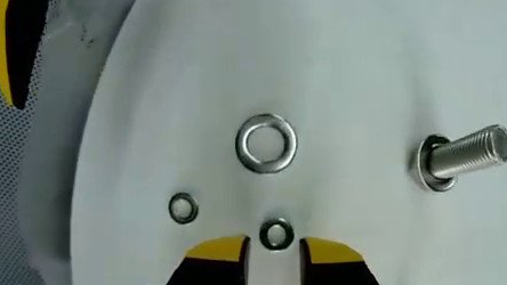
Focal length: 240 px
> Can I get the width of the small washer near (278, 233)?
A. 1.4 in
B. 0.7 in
B
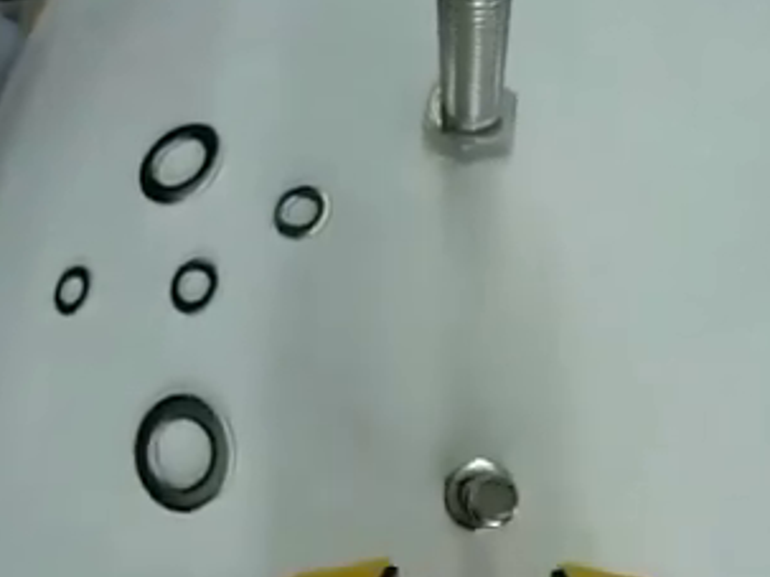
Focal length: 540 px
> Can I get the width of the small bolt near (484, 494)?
0.8 in
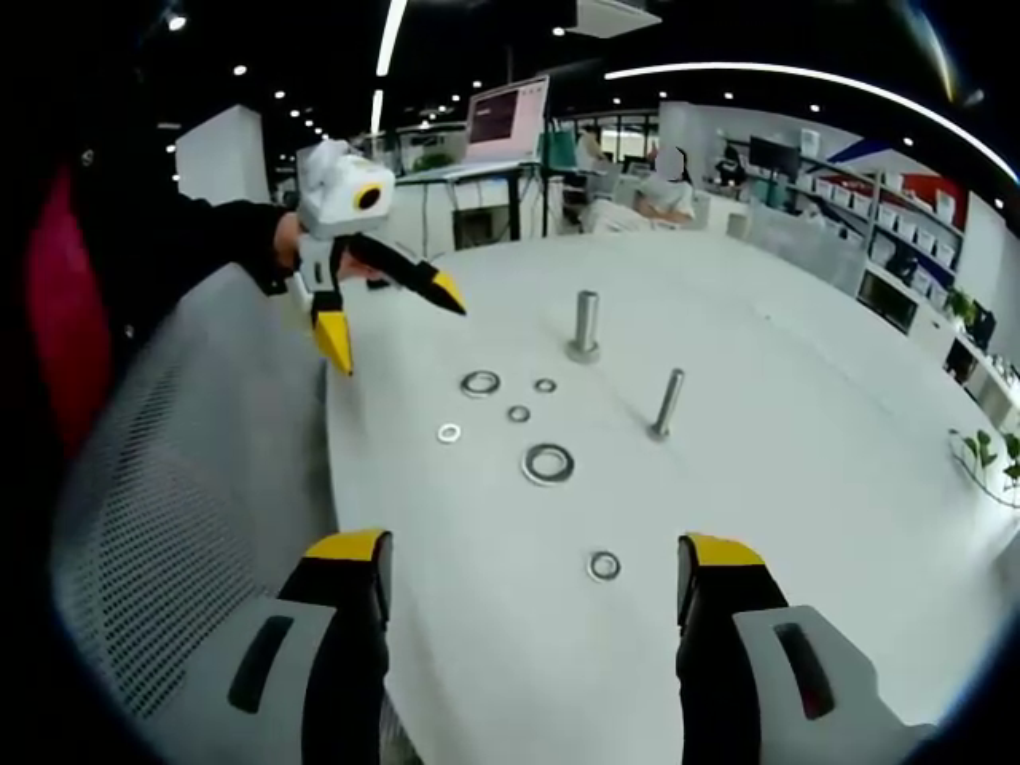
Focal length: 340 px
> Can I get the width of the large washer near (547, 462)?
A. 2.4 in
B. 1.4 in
B
